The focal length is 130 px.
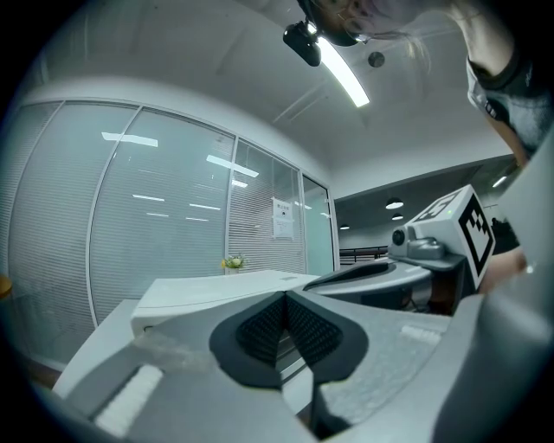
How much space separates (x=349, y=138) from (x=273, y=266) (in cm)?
306.3

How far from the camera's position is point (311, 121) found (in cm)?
214.7

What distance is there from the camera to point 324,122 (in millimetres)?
2148

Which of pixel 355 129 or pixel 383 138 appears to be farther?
pixel 355 129

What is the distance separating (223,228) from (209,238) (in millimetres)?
154

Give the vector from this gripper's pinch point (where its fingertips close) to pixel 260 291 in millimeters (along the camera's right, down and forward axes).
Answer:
(-47, 83, 137)

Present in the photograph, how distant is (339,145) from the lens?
8.638 feet

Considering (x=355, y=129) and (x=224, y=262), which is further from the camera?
(x=355, y=129)

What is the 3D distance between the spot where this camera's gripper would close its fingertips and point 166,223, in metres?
1.107

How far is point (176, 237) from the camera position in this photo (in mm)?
838

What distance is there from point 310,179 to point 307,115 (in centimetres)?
129.2

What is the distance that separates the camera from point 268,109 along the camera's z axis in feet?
5.649

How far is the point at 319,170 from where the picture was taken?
241.4 centimetres

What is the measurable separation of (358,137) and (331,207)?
67.82 inches

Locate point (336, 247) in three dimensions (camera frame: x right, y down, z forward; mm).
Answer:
(1066, 441, 2351)

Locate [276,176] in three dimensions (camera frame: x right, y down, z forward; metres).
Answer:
(-0.046, -0.604, 1.620)

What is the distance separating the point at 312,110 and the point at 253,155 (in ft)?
5.387

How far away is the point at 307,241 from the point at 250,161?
1.306 m

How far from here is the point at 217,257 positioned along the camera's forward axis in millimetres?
1030

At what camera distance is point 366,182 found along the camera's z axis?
2.104 metres

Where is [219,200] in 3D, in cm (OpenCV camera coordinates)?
(-54.9, -21.4, 111.0)

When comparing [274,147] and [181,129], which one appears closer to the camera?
[181,129]

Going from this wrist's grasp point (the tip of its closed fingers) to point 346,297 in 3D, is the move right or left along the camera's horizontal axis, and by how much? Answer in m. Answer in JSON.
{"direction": "right", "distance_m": 0.038}

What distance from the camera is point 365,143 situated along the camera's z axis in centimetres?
216.4

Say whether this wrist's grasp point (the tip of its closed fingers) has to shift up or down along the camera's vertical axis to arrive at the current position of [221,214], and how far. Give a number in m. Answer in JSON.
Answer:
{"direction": "up", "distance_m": 0.141}

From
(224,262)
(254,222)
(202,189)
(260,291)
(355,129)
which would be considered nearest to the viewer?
(260,291)

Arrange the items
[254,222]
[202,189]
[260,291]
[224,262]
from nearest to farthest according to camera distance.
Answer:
[260,291]
[224,262]
[202,189]
[254,222]
